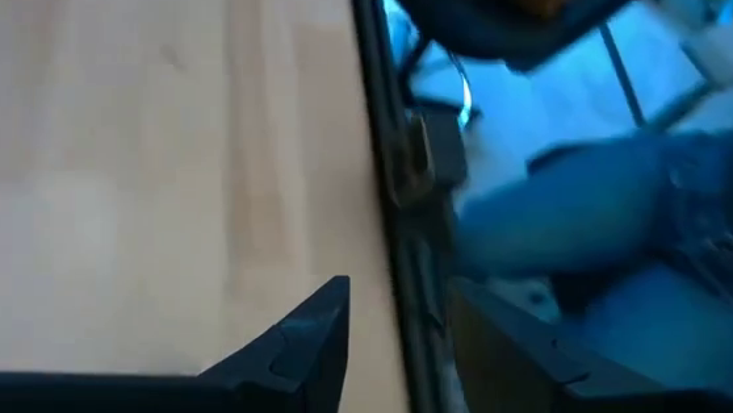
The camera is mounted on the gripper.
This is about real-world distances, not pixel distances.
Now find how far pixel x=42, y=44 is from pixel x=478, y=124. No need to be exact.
Roughly 1.27 meters.

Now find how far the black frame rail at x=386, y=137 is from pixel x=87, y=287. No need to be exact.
Roughly 0.20 meters.

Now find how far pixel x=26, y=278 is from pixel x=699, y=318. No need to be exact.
Roughly 0.75 meters.

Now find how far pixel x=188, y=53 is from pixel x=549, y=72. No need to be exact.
Roughly 1.62 meters.

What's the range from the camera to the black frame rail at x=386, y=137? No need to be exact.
Roughly 0.29 meters.

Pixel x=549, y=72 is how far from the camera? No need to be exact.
Roughly 1.62 meters.

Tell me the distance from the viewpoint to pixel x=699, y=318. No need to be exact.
Roughly 0.59 meters.

